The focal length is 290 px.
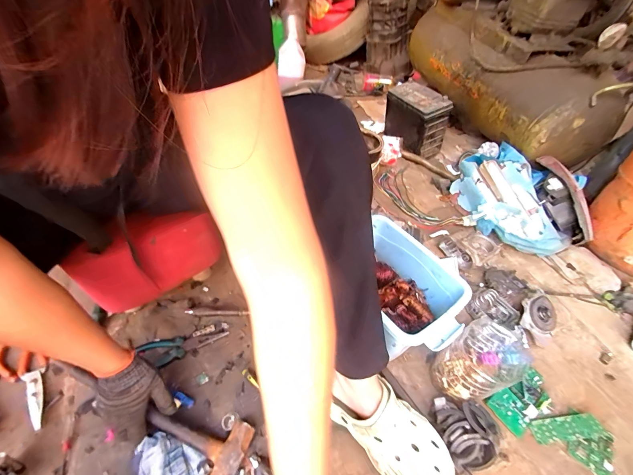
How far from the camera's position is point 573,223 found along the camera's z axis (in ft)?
2.60

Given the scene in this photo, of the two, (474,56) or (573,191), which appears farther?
(474,56)

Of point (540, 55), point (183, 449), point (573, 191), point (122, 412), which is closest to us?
point (122, 412)

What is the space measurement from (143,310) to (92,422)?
206 mm

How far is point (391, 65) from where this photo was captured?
1.65m

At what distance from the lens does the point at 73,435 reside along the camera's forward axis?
1.548 ft

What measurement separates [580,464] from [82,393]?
88.4 centimetres

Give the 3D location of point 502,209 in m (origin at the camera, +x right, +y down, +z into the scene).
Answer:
(0.534, -0.080, 0.822)

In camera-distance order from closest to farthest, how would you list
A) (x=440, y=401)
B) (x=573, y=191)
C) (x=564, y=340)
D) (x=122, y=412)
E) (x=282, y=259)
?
(x=282, y=259) → (x=122, y=412) → (x=440, y=401) → (x=564, y=340) → (x=573, y=191)

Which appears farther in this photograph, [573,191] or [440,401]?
[573,191]

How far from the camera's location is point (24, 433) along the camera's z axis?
0.47 metres

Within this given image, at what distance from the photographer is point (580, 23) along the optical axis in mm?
1008

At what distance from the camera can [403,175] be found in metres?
1.07

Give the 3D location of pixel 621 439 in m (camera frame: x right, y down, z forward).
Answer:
(0.557, 0.368, 0.524)

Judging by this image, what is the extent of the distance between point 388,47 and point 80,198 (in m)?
1.76

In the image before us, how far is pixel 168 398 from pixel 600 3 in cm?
157.0

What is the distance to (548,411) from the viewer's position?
1.785 feet

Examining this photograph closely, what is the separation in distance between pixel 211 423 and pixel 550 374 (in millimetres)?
675

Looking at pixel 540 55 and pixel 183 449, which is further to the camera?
pixel 540 55

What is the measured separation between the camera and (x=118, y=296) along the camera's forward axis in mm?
522

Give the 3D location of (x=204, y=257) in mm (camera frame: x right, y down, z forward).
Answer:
(-241, 44, 618)

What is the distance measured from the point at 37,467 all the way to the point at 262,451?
1.128 ft

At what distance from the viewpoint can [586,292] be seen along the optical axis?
75.8cm
